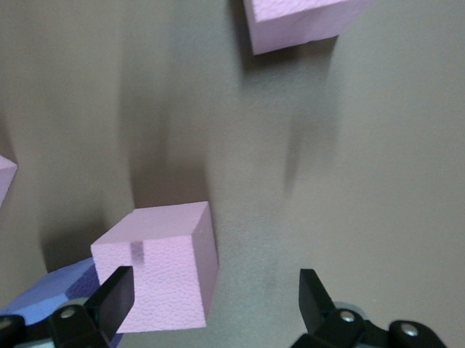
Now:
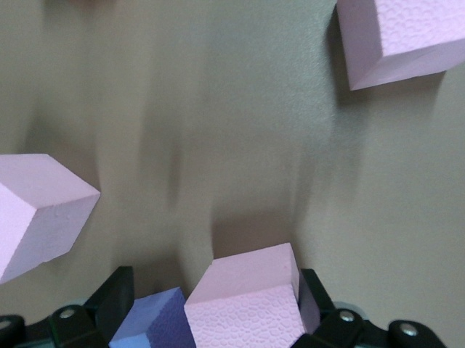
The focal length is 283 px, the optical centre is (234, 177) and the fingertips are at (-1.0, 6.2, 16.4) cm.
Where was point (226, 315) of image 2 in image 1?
[129, 257]
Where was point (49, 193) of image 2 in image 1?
out of view
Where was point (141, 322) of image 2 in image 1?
[62, 283]
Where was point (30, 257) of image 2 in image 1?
out of view
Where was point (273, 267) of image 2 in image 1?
[182, 221]
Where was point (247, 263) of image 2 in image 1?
[162, 215]
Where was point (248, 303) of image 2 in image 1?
[150, 248]
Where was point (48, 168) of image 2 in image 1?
out of view
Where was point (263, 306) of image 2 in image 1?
[164, 252]
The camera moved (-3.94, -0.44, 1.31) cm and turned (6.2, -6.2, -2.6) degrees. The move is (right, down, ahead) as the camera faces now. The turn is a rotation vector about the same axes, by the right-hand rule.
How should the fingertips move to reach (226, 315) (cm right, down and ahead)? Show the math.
In image 1: (129, 257)
Lens distortion: small
With the camera's turn undone = (129, 257) rotated by (-6.2, 6.2, 2.6) degrees = (155, 284)
Parallax in x = 155 - 226 = -71 px
Pixels from centre = 155 - 234 = -79 px
Depth = (focal length * move right - pixels from centre * move ahead) / parallax = (283 * (-3.94) - (-79) * 1.31) / (-71) = (-1115.02 - (-103.49)) / (-71) = -1011.53 / (-71) = 14.2 cm
Right of the camera = (x - centre x) * depth / focal length = (226 - 234) * 14.2 / 283 = -0.4 cm
Down from the camera = (y - centre y) * depth / focal length = (315 - 177) * 14.2 / 283 = 6.9 cm
Offset = (right, down, depth) - fingertips = (-0.4, 6.9, 14.2) - (-1.0, 6.2, 16.4) = (0.6, 0.7, -2.2) cm
Between the fingers? yes
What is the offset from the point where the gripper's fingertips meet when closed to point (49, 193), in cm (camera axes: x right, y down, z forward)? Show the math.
In image 1: out of view, so can't triangulate
Estimated depth: about 18.7 cm
Right of the camera: about -12.4 cm
Down from the camera: about 1.1 cm
Offset = (right, down, depth) - fingertips = (-12.4, 1.1, 18.7) - (-1.0, 6.2, 16.4) = (-11.4, -5.1, 2.3) cm
Between the fingers? no
